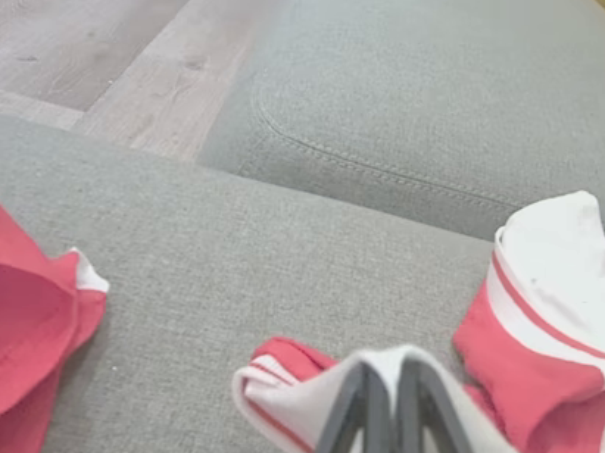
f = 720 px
Input: Is the distance from the camera to the spot at (493, 299) smaller than the distance from the camera to the grey seat at (476, 97)? Return JSON.
Output: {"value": true}
Input: Is the distance from the camera to the spot at (457, 311) smaller than the distance from the camera to the spot at (546, 94)? Return JSON.
Output: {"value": true}
Input: Is the distance from the camera to the spot at (124, 43) smaller than the distance from the camera to the spot at (259, 268)? Return JSON.
Output: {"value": false}
Input: Is the distance from the camera to the spot at (340, 163) smaller than the distance from the camera to the spot at (131, 30)? Return JSON.
Output: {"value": true}
Input: How far are the spot at (493, 299) and the grey seat at (476, 97) from each other, in centimeters? No need to be exact. Return JSON.
Output: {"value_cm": 37}
